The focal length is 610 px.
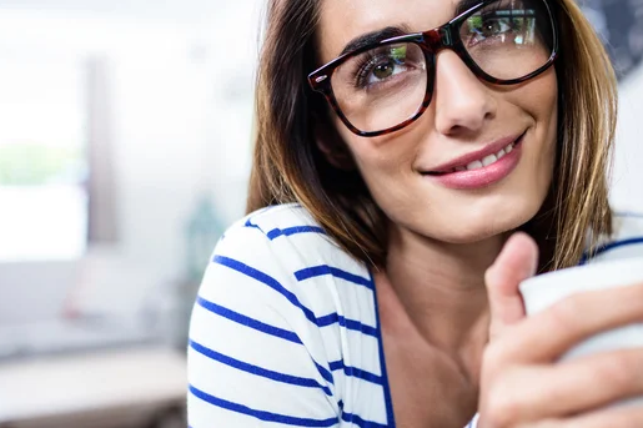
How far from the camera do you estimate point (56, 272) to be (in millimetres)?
3919

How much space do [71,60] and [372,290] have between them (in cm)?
367

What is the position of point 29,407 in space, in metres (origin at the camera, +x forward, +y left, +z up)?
(2.41, 1.15, -0.76)

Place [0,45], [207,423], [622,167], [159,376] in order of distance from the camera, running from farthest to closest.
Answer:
[0,45]
[159,376]
[622,167]
[207,423]

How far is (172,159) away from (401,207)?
369cm

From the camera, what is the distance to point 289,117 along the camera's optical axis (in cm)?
87

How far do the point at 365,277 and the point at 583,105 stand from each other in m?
0.38

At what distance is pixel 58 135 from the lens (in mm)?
3898

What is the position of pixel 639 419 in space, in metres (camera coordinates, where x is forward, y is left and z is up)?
(0.34, -0.18, -0.12)

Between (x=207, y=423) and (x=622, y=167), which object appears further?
(x=622, y=167)

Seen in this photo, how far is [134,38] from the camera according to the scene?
4.12 meters

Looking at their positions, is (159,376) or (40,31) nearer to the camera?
(159,376)

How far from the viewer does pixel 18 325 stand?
3.81 metres

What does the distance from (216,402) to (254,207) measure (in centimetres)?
36

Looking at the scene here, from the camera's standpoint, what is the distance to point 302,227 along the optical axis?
2.65 feet

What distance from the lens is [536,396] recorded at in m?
0.36

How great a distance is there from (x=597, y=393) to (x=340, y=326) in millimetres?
426

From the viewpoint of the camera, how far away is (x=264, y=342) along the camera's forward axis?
689 millimetres

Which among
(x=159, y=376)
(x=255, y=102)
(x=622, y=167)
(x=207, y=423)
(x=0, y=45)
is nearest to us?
(x=207, y=423)

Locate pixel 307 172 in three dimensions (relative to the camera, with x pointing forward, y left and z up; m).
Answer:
(0.89, 0.02, 0.06)

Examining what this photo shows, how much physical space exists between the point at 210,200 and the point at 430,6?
3.78 metres

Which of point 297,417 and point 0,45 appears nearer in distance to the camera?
point 297,417

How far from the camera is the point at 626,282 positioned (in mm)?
360
